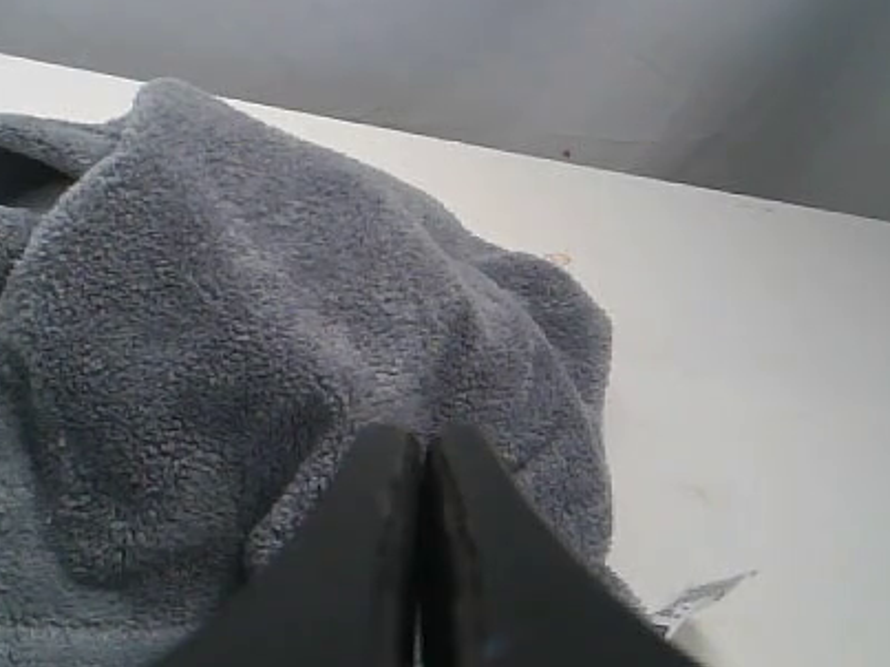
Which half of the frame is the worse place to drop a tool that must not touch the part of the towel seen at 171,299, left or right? left
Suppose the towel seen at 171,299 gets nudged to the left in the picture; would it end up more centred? no
